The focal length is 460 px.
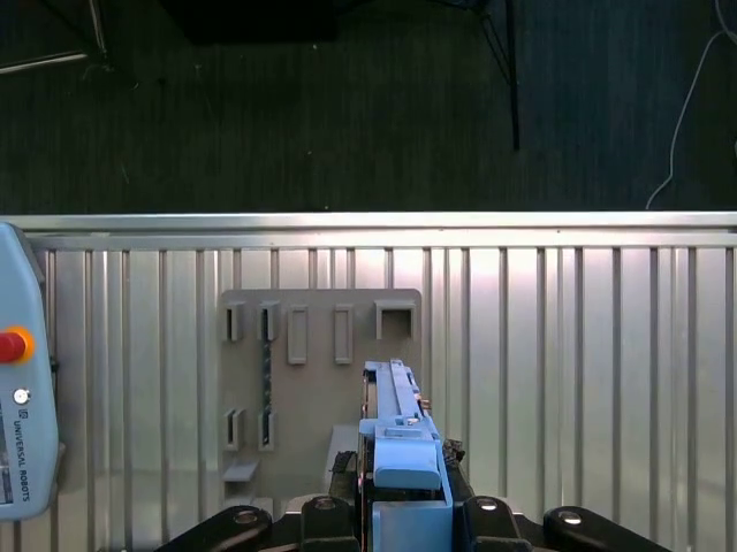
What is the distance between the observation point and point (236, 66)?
1277mm

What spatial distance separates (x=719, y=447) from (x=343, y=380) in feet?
1.32

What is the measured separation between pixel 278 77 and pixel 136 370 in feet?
3.42

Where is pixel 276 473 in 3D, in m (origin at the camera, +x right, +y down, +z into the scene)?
(-0.095, 0.198, 0.468)

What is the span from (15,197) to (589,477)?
1552mm

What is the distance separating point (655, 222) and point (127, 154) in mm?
1314

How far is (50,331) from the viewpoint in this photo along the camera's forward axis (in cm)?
47.6

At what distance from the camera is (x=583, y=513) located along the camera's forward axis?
0.11 m

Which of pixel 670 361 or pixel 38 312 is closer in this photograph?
pixel 38 312

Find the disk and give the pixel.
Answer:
(394, 421)

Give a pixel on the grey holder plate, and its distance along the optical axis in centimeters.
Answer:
[310, 378], 46.4 centimeters

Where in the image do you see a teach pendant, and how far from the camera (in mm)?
(24, 390), 434 mm

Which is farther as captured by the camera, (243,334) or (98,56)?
(98,56)

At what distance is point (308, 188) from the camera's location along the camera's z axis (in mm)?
1280

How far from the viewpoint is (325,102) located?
1.28 m

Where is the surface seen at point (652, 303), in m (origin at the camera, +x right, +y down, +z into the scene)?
(0.298, 0.023, 0.474)

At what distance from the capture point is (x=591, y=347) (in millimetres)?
474

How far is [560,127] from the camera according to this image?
4.183ft

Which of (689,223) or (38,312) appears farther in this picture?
(689,223)

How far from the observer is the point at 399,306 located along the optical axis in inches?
17.10
